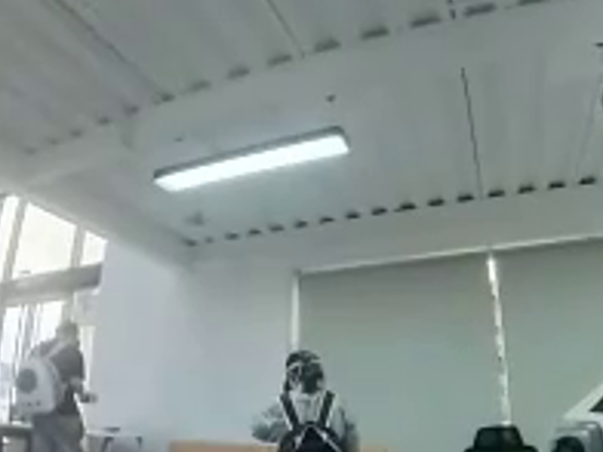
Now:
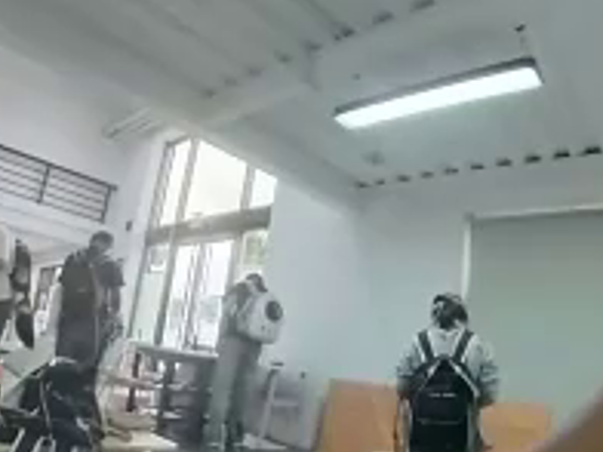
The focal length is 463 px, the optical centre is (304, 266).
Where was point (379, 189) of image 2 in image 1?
[208, 246]
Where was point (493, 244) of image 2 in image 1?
[321, 296]
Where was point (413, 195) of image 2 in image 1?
[240, 252]
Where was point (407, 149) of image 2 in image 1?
[230, 209]
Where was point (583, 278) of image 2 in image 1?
[405, 325]
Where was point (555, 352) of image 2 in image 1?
[385, 396]
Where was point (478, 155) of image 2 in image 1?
[300, 213]
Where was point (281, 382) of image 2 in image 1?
[117, 450]
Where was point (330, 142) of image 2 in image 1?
[154, 203]
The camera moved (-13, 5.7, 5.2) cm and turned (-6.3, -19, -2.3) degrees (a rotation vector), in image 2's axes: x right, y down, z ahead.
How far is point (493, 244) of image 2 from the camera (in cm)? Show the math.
Match in image 1: (321, 296)
Lens distortion: too large to triangulate
Depth ~ 373.6 cm
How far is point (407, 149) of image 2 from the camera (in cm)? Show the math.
Match in image 1: (230, 209)
Lens distortion: small
Corrected for the turn = (230, 209) rotated by (6.3, 19, 2.3) degrees = (389, 156)
Disparity in x = 389 - 407 = -18 px
Pixels from centre = 389 - 304 = 85 px
Depth = (focal length * move right - pixels from centre * move ahead) / disparity = (463 * (-13) - 85 * 5.2) / (-18) = (-6019 - 442) / (-18) = -6461 / (-18) = 358.9 cm
